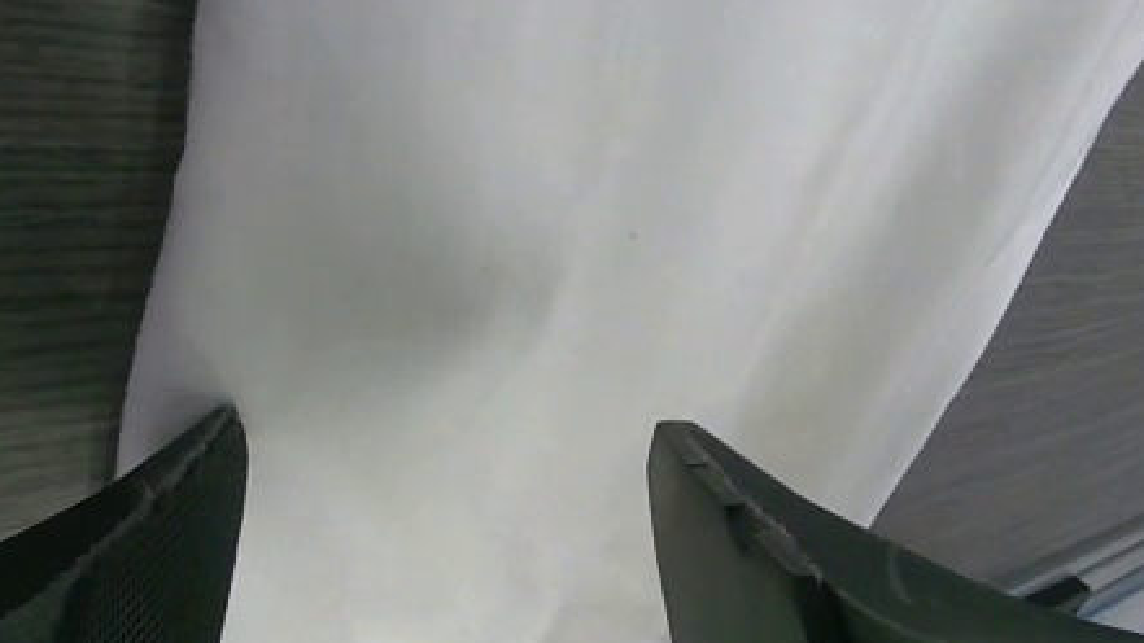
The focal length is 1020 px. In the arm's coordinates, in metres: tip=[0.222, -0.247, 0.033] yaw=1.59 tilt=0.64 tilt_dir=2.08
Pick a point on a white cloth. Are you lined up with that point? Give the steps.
White cloth: pixel (667, 47)
Spot straight below the gripper: (387, 371)
Error right in the picture ≈ 0.049 m
Error up in the picture ≈ 0.045 m
Picture right, in the arm's axes = (cos(yaw), sin(yaw)) = (cos(1.59), sin(1.59)) = (-0.019, 1.000)
Picture up, in the arm's axes = (-sin(yaw), cos(yaw)) = (-1.000, -0.019)
Move = error right × picture right + error up × picture up = 0.049 × (-0.019, 1.000) + 0.045 × (-1.000, -0.019) = (-0.046, 0.048) m
Goal = tip + move = (0.222, -0.247) + (-0.046, 0.048) = (0.176, -0.199) m
Length of the move = √((-0.046)² + 0.048²) = 0.066 m
Lined up (within 0.02 m)? 0.066 ≥ 0.02, so no
